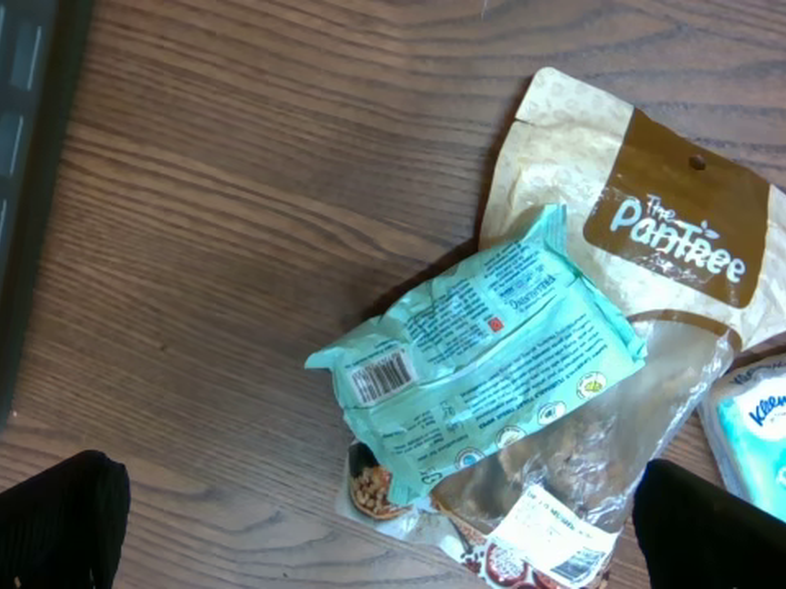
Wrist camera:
Which side of the brown PanTree pouch, right or left, should a spoon go if it must sit between the brown PanTree pouch and the teal packet near x=501, y=342 in the picture? -> left
Should someone push the teal packet near x=501, y=342 rightward, as the camera sees it, to bring it within the gripper's reach? -> no
From the viewpoint of someone looking out from the camera, is the brown PanTree pouch on their right or left? -> right
